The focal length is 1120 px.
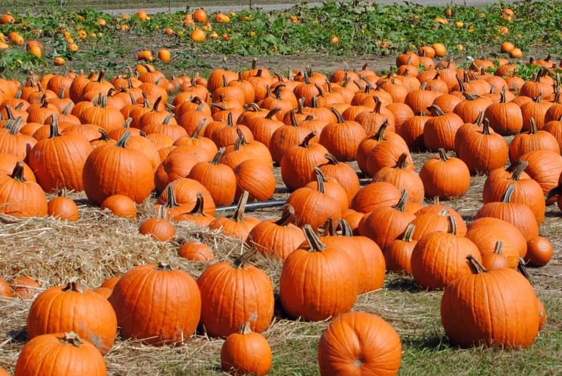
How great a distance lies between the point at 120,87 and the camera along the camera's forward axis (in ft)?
43.6

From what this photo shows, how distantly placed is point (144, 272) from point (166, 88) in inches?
333

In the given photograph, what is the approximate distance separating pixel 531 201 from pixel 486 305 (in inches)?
112

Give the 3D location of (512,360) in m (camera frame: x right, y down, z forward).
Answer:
(1.10, 0.82, 5.38)

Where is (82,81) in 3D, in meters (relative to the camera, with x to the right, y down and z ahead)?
(-2.39, -1.28, 13.45)

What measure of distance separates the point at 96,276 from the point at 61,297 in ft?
4.05

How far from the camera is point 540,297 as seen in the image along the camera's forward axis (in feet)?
21.5

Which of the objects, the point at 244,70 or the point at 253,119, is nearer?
the point at 253,119

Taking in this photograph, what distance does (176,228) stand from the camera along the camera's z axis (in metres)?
7.33

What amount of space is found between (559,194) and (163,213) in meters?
3.22

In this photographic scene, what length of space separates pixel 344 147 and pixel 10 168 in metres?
3.33

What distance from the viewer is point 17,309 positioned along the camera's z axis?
5988 mm

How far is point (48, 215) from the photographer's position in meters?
7.78

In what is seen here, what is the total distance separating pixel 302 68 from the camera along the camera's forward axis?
17.4 metres

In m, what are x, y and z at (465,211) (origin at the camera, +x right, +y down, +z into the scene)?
(1.46, 0.19, 9.00)

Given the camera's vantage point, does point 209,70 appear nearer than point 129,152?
No

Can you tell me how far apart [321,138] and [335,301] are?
16.2 ft

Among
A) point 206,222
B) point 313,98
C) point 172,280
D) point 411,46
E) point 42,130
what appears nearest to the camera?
point 172,280

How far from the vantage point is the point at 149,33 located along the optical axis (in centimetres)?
1985

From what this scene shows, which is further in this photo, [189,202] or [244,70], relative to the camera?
[244,70]

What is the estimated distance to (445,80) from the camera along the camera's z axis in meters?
14.0

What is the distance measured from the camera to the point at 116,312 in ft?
18.7

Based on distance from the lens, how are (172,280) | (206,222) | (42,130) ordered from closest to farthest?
1. (172,280)
2. (206,222)
3. (42,130)
